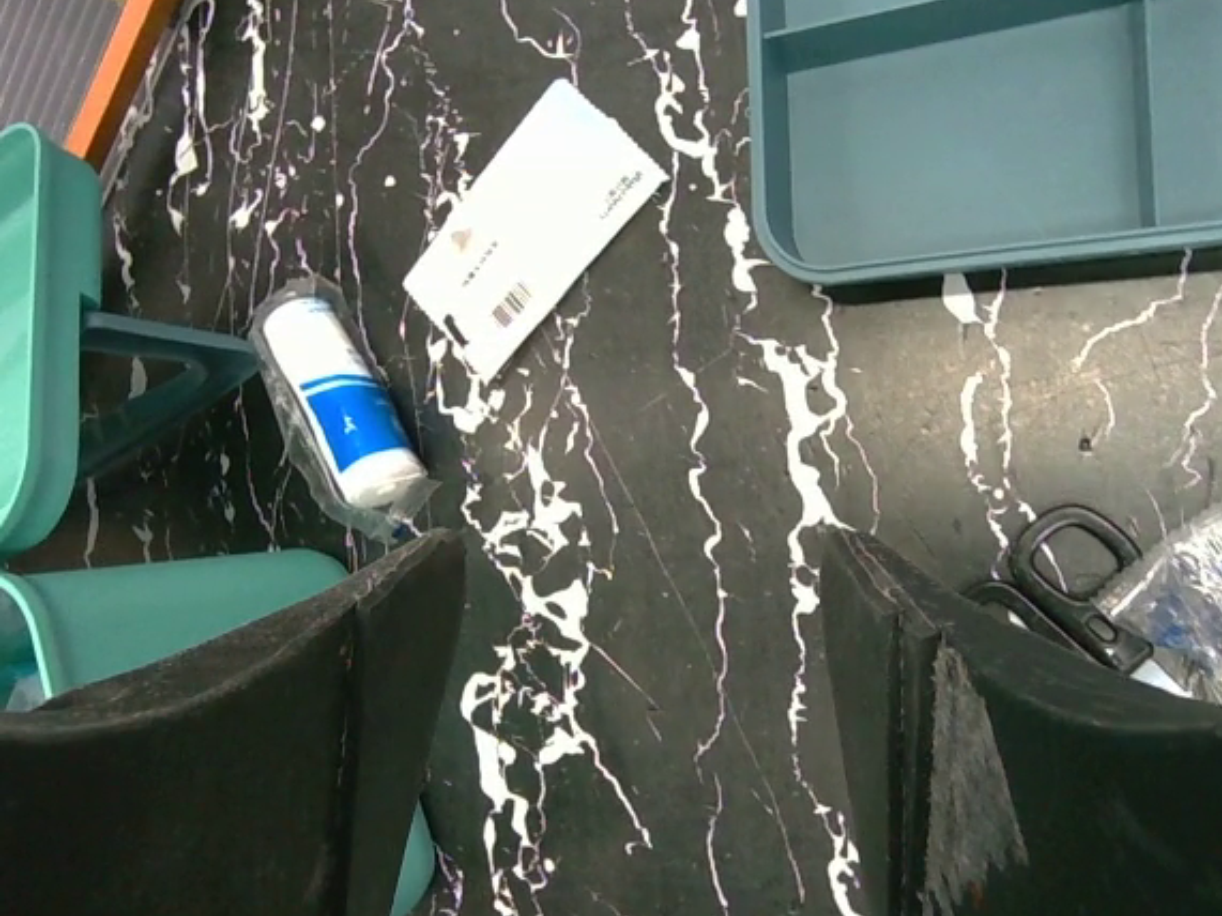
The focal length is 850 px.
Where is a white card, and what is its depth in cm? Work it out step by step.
Pixel: (568, 180)
Endpoints: (442, 324), (615, 123)
Span in the image = √((615 - 442)² + (324 - 123)²) = 265 px
True span ≈ 10.0 cm
Depth = focal length × true span / span in the image = 850 × 10.0 / 265 = 32.1 cm
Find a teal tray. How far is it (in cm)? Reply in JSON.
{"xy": [981, 99], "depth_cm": 25.3}
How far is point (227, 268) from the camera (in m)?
0.37
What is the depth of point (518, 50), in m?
0.32
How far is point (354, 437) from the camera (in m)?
0.31
